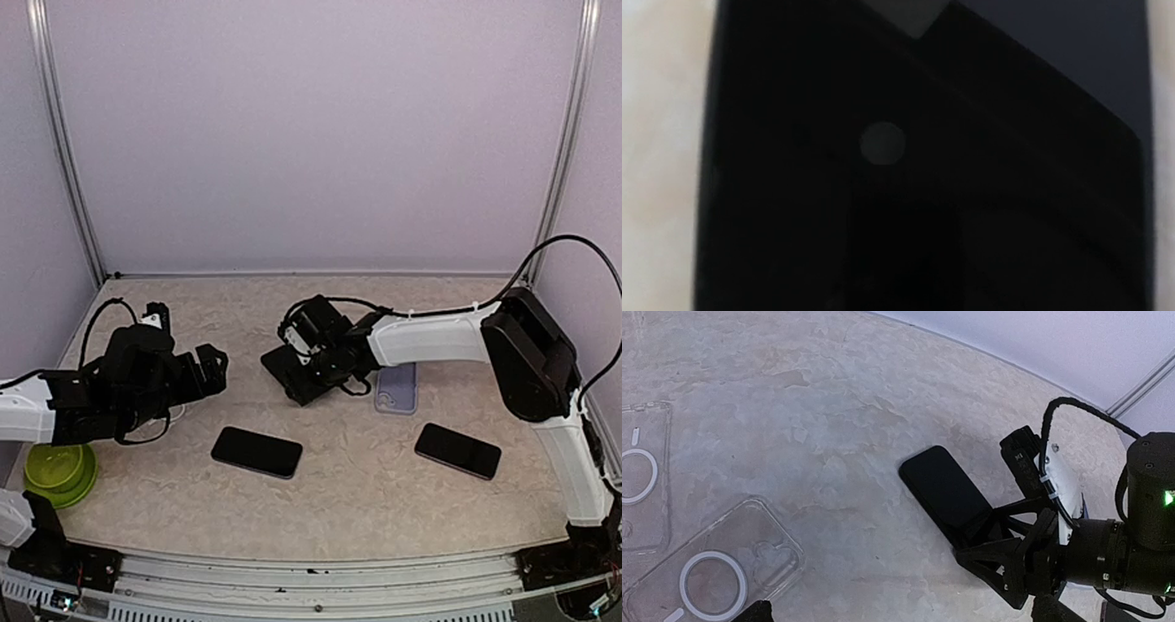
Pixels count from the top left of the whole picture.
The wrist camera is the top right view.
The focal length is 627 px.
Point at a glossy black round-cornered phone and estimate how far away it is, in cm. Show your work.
Pixel: (921, 151)
Edge pixels: (704, 138), (1152, 138)
Size in the image = 1152 − 704 = 448 px
True size ≈ 7.2 cm
Depth = focal length × true size ÷ size in the image = 627 × 7.2 ÷ 448 = 10.1 cm
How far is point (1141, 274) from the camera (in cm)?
9.3
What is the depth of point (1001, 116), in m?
0.10
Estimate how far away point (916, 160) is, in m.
0.10
